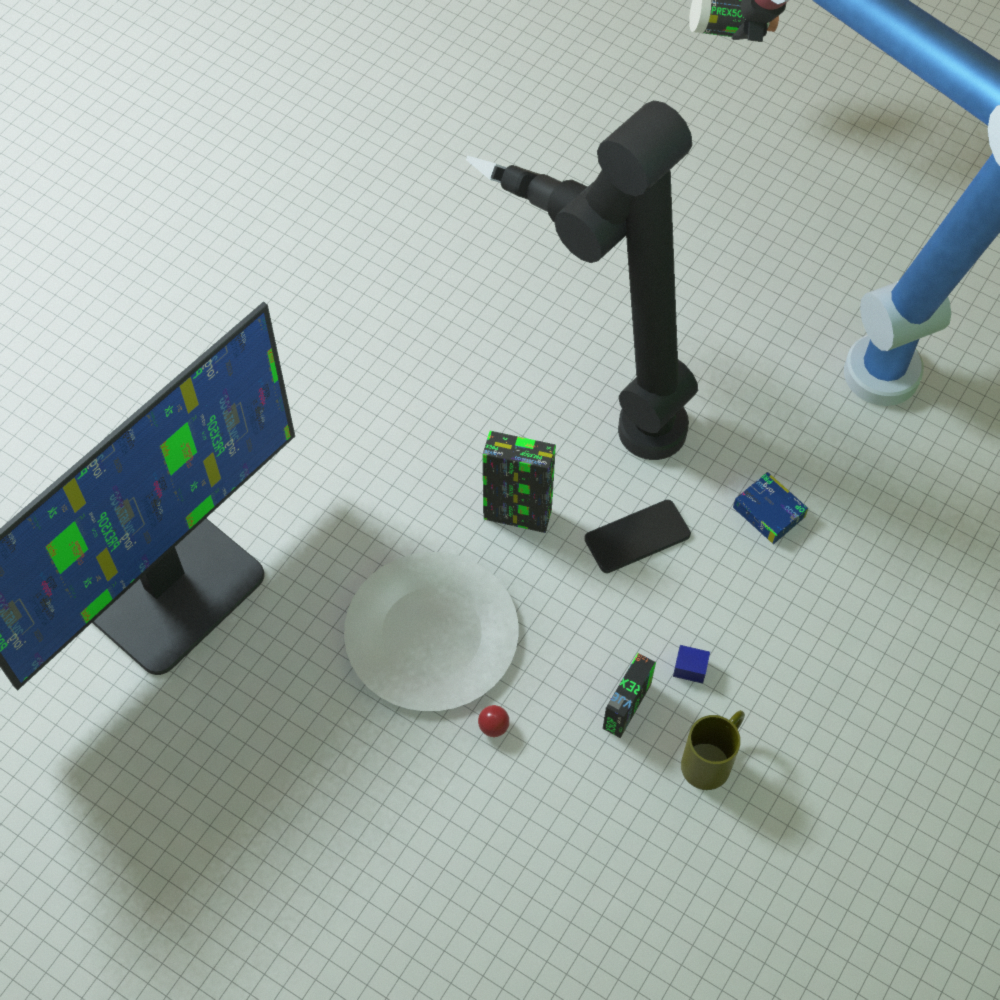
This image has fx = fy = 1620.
Q: distance between the monitor at pixel (147, 515) and the block at pixel (691, 664)?
I get 2.5 feet.

Can you tell how far the box at pixel (770, 507) is from the camera?
Looks like 7.6 feet.

How far are the box at pixel (770, 507) and the spot at (298, 331) from each other?
It's about 2.5 feet.

Which is farther from the spot the photo was taken from, the spot at (167, 899) or the spot at (298, 331)?
The spot at (298, 331) is further.

